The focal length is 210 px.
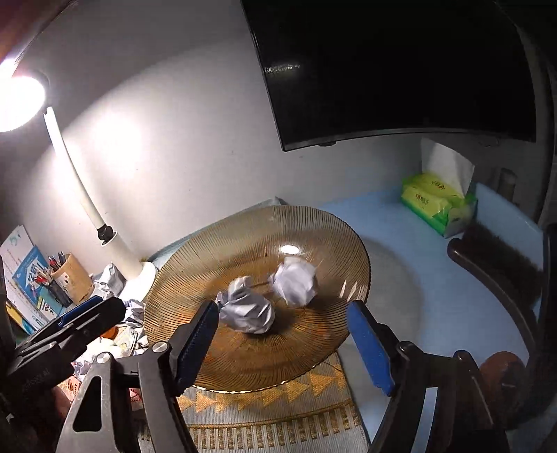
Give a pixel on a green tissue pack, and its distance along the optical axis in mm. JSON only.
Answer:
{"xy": [435, 201], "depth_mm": 290}

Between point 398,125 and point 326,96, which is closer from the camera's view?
point 326,96

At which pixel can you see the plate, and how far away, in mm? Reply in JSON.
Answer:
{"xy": [209, 251], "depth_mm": 333}

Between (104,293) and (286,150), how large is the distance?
17.45 inches

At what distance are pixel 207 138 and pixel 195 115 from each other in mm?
49

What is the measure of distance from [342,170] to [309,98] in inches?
8.08

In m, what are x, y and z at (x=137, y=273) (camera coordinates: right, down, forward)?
(-0.304, 0.056, 0.380)

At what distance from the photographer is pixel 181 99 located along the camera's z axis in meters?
0.276

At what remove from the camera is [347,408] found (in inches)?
6.16

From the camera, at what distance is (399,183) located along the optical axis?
43.3 cm

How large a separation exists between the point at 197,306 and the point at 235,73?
1.252ft

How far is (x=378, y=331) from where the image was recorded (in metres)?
0.081

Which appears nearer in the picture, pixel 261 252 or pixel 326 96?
pixel 326 96

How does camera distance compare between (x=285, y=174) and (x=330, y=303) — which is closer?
(x=330, y=303)

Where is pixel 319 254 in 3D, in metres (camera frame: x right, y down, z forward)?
(0.052, 0.010, 0.288)

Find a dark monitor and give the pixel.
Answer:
(400,69)

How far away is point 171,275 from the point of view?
0.932ft

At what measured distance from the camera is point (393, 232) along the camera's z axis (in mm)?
334

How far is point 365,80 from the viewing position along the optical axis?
204 mm

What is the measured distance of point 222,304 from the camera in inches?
8.64
